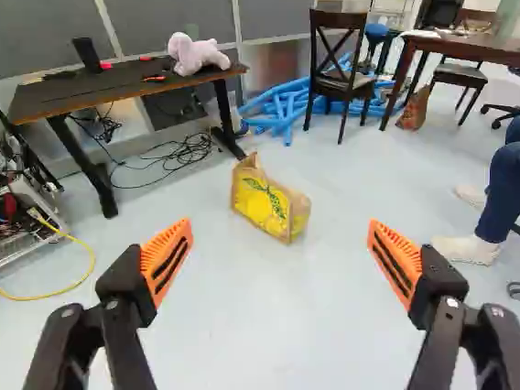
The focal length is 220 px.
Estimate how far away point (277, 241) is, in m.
1.148
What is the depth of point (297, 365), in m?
0.765
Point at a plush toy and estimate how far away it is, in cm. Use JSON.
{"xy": [191, 55], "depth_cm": 113.9}
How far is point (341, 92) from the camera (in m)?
1.604
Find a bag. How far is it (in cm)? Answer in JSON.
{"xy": [276, 209], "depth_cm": 110.0}
